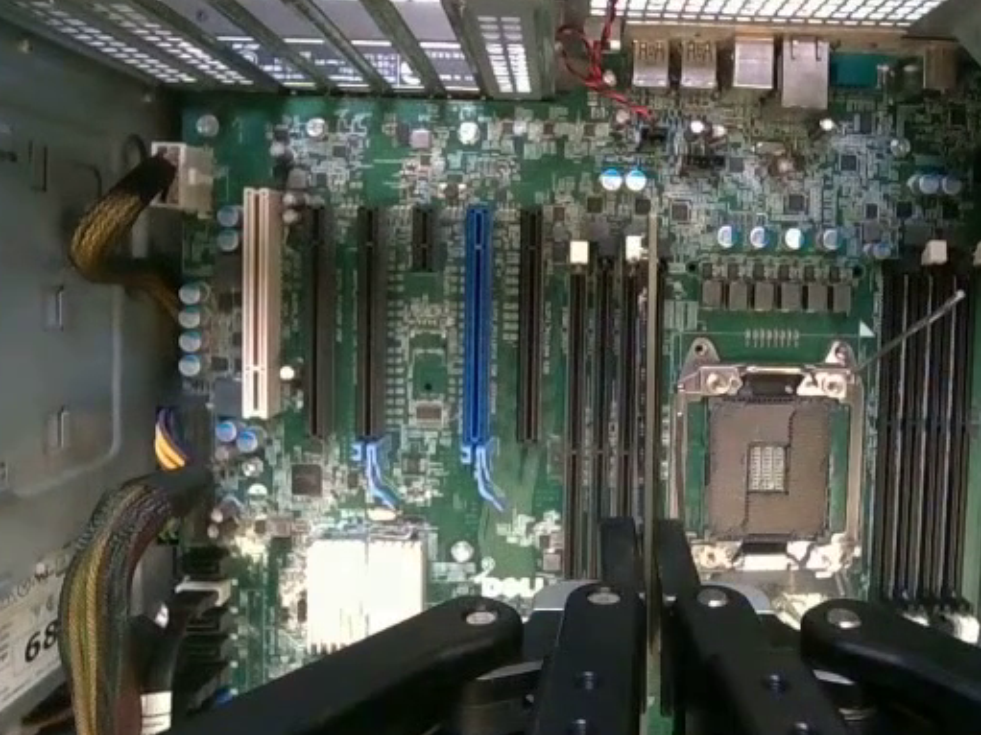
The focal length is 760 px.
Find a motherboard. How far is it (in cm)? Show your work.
Pixel: (429, 290)
Opposite edges: (187, 395), (876, 352)
Span in pixels = sqrt((876 - 187)^2 + (395 - 352)^2) = 690 px
Physical span: about 27.2 cm
Distance = focal length * physical span / span in pixels = 760 * 27.2 / 690 = 30.0 cm
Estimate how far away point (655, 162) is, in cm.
29.6
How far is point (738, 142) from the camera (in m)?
0.296
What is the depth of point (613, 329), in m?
0.296
